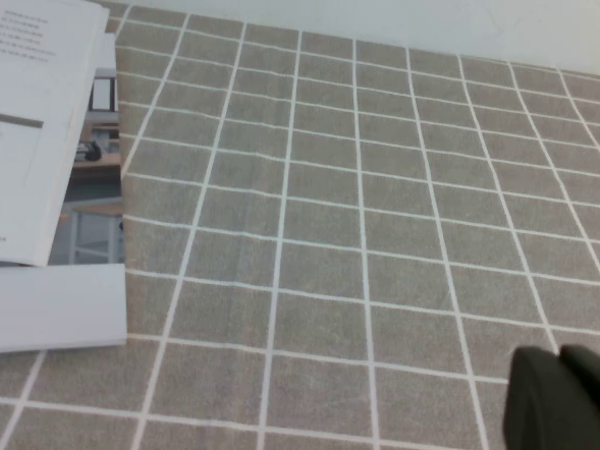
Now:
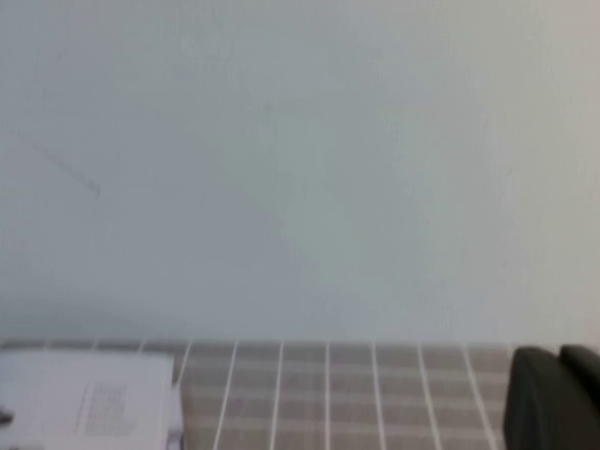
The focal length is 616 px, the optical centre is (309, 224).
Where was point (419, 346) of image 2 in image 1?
[406, 47]
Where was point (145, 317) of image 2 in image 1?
out of view
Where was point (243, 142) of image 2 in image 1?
out of view
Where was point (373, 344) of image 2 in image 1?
[354, 40]
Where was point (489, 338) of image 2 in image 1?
[489, 45]
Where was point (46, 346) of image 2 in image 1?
out of view
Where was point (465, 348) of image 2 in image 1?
[459, 56]
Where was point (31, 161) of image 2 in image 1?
out of view
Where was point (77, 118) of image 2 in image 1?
out of view
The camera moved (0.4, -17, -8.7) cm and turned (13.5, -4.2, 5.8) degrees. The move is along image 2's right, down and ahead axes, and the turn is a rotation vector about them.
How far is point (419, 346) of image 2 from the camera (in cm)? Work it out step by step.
Match in image 1: (406, 47)
Lens distortion: small
Corrected for the turn = (406, 47) rotated by (-13.5, 4.2, -5.8) degrees = (437, 185)
Parallax in y = 185 - 346 = -161 px
Pixels from centre = 185 - 224 = -39 px
Depth = (focal length * move down - pixels from centre * move ahead) / parallax = (616 * (-17) - (-39) * (-8.7)) / (-161) = (-10472 - 339.3) / (-161) = -10811.3 / (-161) = 67.2 cm
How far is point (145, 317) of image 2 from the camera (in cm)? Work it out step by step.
Match in image 1: out of view, so can't triangulate
Estimated depth: about 65.1 cm
